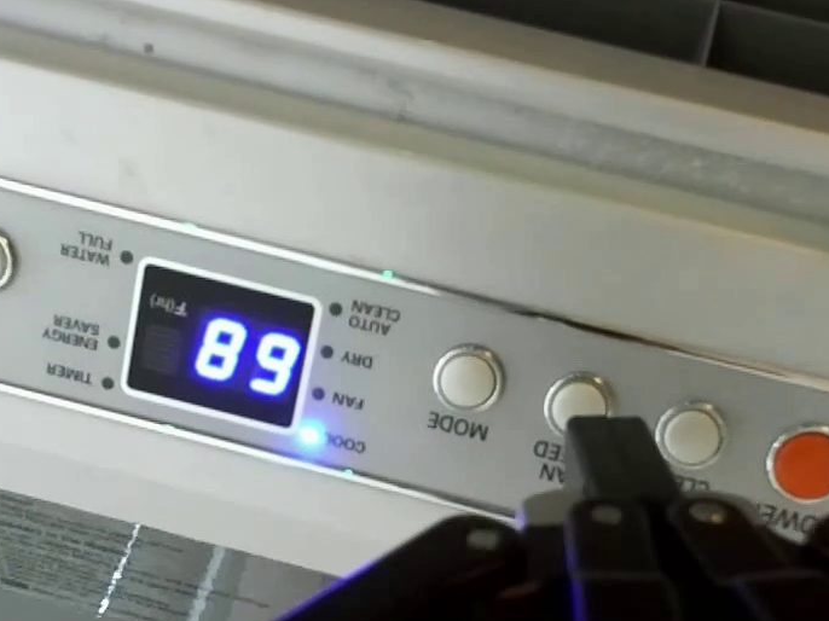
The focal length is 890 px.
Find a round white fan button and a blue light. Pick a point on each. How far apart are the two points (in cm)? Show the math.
Round white fan button: at (575, 396), depth ≈ 19.7 cm
Blue light: at (311, 436), depth ≈ 20.5 cm
Gap in the image plane ≈ 6.1 cm
Depth gap = 20.5 − 19.7 = 0.8 cm
Straight-line distance = √(gap in the image plane² + depth gap²) = √(6.1² + 0.8²) = 6.2 cm
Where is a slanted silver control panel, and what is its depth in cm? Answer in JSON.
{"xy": [411, 435], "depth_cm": 20.3}
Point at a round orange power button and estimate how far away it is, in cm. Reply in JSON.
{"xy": [809, 463], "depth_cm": 19.7}
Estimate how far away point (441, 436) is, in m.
0.203
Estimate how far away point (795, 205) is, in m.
0.198
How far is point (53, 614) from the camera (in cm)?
28.7
